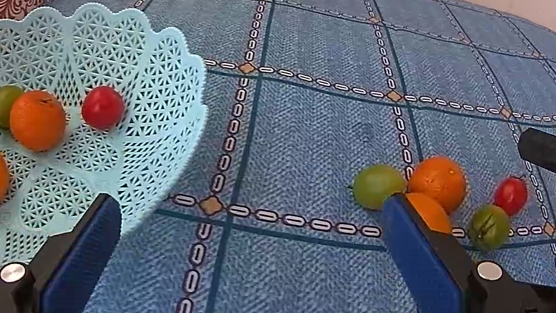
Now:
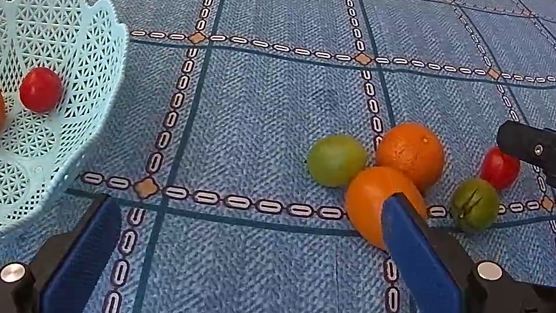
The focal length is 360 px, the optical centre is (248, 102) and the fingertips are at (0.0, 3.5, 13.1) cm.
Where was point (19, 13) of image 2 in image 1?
[77, 29]
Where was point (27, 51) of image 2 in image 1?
[84, 67]
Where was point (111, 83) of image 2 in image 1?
[182, 109]
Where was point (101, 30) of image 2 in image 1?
[168, 56]
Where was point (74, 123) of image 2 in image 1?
[139, 142]
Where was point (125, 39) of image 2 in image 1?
[201, 70]
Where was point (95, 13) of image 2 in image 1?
[162, 40]
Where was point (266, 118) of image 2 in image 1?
[314, 147]
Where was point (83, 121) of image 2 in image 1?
[149, 141]
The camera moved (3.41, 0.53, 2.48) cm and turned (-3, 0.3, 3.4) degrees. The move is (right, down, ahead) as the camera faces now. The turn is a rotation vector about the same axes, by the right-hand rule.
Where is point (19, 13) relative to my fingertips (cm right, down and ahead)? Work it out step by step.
Match in image 1: (77, 29)
Lens distortion: too large to triangulate
Depth ~ 22.4 cm
Right of the camera ~ -17.1 cm
Down from the camera ~ -6.6 cm
From the fingertips = (right, down, depth) - fingertips = (-17.1, -6.6, 22.4) - (0.0, 3.5, 13.1) = (-17.1, -10.1, 9.3) cm
If I closed now, would that point be between the fingertips? no
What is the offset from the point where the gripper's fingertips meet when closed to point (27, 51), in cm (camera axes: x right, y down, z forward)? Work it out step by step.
Match in image 1: (84, 67)
Lens distortion: too large to triangulate
Depth ~ 22.8 cm
Right of the camera ~ -16.3 cm
Down from the camera ~ -3.8 cm
From the fingertips = (right, down, depth) - fingertips = (-16.3, -3.8, 22.8) - (0.0, 3.5, 13.1) = (-16.3, -7.3, 9.7) cm
If I closed now, would that point be between the fingertips? no
